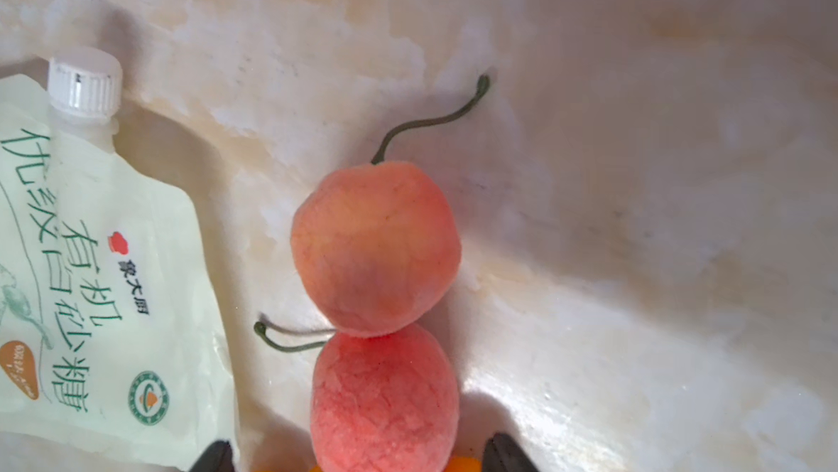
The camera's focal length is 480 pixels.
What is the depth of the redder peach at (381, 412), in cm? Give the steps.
Real span ≈ 3.7 cm
Endpoints: (310, 412), (459, 412)
Span in the image = 459 - 310 = 149 px
Depth = focal length * real span / span in the image = 480 * 3.7 / 149 = 11.9 cm
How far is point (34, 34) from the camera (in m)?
0.17
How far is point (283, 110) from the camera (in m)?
0.15
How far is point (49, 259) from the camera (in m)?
0.19
